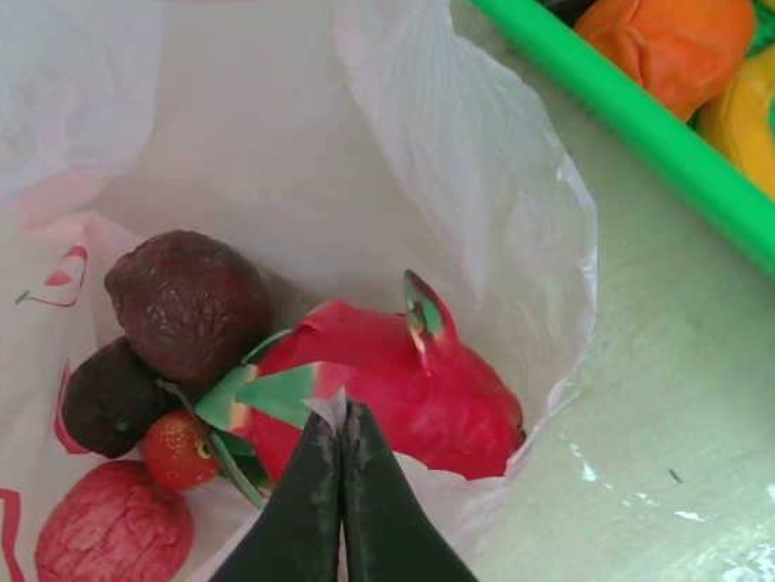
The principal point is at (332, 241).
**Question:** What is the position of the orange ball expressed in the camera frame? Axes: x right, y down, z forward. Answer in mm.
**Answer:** (143, -89, 225)

